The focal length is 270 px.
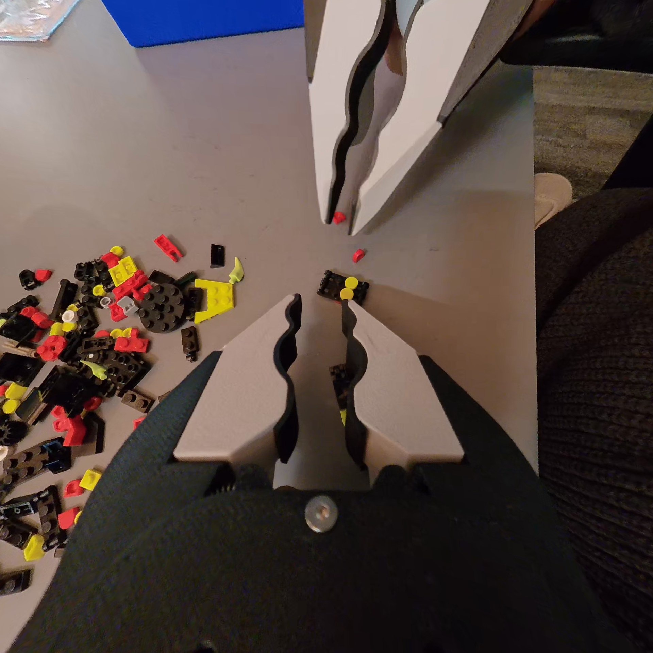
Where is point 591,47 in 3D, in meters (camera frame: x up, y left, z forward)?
(0.174, -0.166, 0.171)

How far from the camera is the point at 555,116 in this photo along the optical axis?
3.843ft

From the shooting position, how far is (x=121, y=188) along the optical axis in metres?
0.213

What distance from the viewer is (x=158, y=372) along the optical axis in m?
0.164

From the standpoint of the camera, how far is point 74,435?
14.5 cm

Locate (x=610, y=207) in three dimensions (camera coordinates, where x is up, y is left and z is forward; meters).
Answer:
(0.081, -0.195, 0.188)

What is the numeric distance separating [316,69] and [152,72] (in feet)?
0.774

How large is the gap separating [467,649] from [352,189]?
21.7 cm

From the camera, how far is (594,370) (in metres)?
0.121

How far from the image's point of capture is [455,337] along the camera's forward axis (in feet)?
0.528

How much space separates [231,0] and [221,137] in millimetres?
135

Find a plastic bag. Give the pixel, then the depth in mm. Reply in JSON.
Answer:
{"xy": [28, 17], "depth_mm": 294}

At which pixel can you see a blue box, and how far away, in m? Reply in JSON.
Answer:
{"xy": [212, 17], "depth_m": 0.253}

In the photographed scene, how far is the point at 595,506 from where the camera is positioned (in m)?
0.101

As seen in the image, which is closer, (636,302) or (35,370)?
(636,302)

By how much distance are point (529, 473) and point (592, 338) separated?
0.374 feet

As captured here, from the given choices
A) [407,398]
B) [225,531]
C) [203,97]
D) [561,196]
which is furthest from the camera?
[203,97]

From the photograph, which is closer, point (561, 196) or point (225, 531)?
point (225, 531)

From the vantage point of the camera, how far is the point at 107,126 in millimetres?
236
